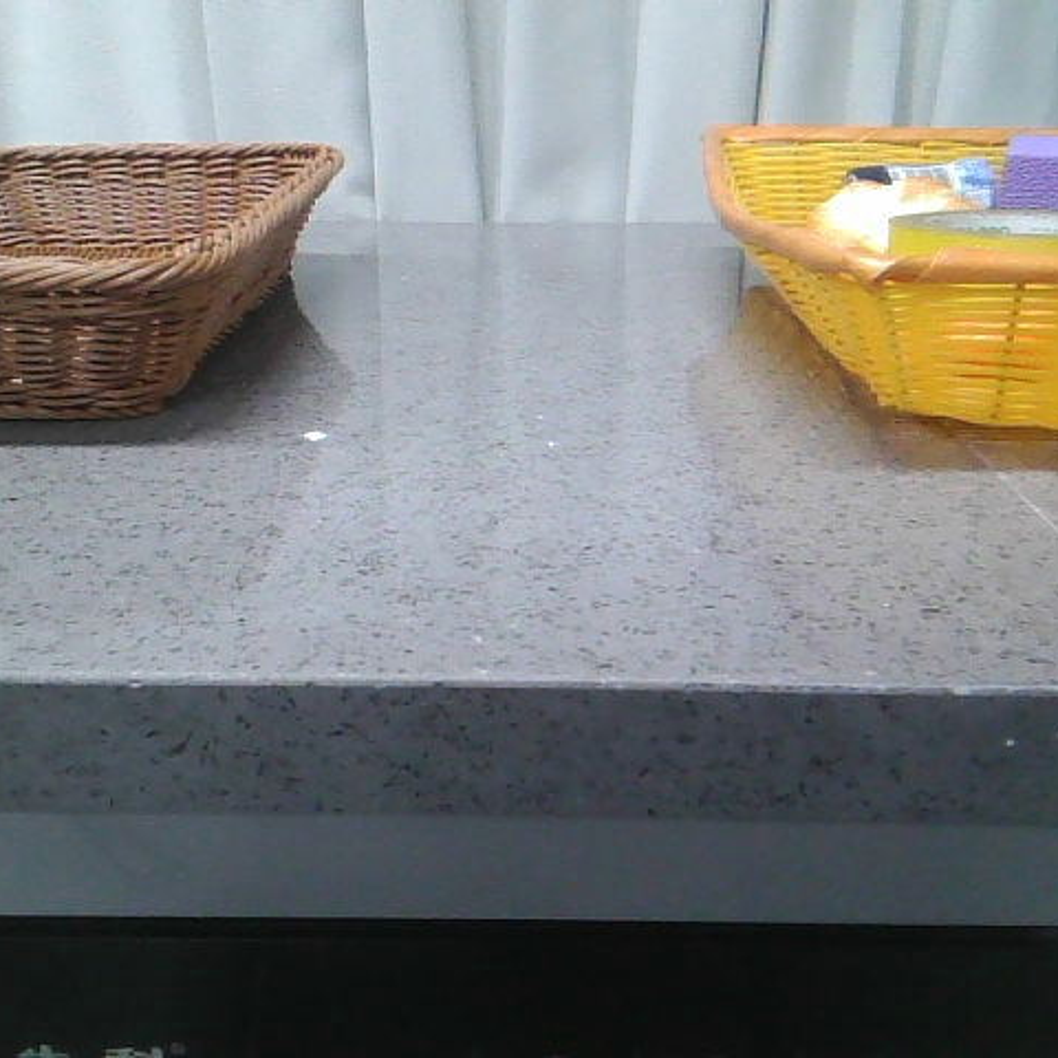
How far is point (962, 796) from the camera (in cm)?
25.9
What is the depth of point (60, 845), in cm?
29.5
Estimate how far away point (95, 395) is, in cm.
39.9
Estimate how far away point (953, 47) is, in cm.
78.0
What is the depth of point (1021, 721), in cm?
25.1
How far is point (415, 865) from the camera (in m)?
0.296
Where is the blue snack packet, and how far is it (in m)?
(968, 179), 0.635 m
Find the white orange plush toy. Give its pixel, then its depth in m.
(858, 212), 0.583 m
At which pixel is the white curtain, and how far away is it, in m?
(433, 111), 0.800 m
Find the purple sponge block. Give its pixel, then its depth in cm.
(1034, 173), 59.2 cm
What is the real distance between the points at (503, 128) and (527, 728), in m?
0.668
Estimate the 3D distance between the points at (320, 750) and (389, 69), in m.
0.655
